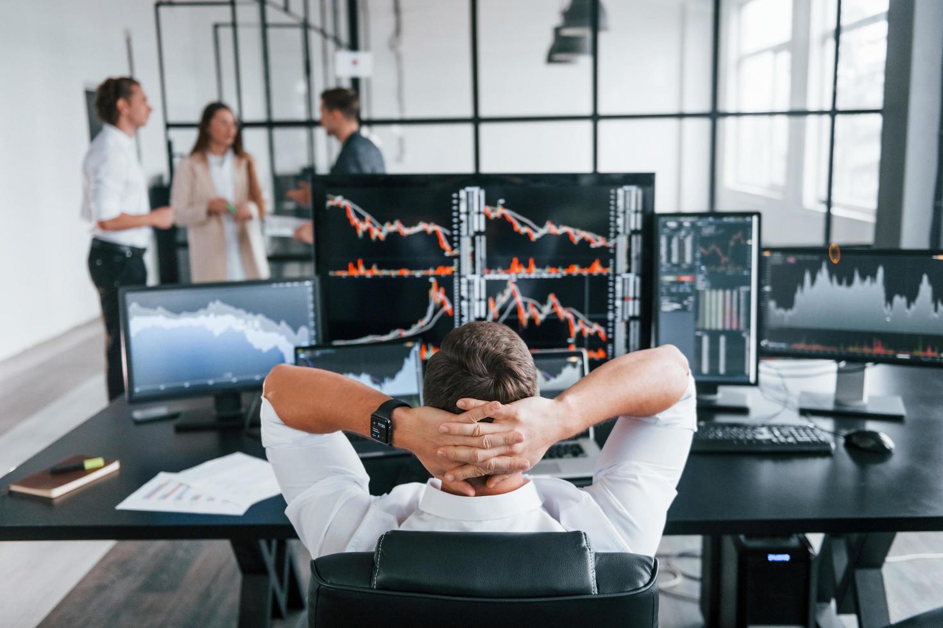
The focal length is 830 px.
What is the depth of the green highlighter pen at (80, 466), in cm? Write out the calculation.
Edge pixels: (51, 467), (105, 462)
Actual size parallel to the image plane ≈ 11.5 cm
Size in pixels = √((105 - 51)² + (467 - 462)²) = 54 px
Distance = focal length × actual size / size in pixels = 830 × 11.5 / 54 = 176.8 cm
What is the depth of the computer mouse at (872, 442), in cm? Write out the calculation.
Edge pixels: (843, 437), (894, 445)
Actual size parallel to the image plane ≈ 11.3 cm
Size in pixels = √((894 - 843)² + (445 - 437)²) = 52 px
Distance = focal length × actual size / size in pixels = 830 × 11.3 / 52 = 180.4 cm
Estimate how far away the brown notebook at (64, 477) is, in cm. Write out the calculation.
Edge pixels: (9, 489), (119, 462)
Actual size parallel to the image plane ≈ 23.3 cm
Size in pixels = √((119 - 9)² + (489 - 462)²) = 113 px
Distance = focal length × actual size / size in pixels = 830 × 23.3 / 113 = 171.1 cm
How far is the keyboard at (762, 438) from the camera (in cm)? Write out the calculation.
Edge pixels: (693, 438), (831, 440)
Actual size parallel to the image plane ≈ 30.7 cm
Size in pixels = √((831 - 693)² + (440 - 438)²) = 138 px
Distance = focal length × actual size / size in pixels = 830 × 30.7 / 138 = 184.6 cm
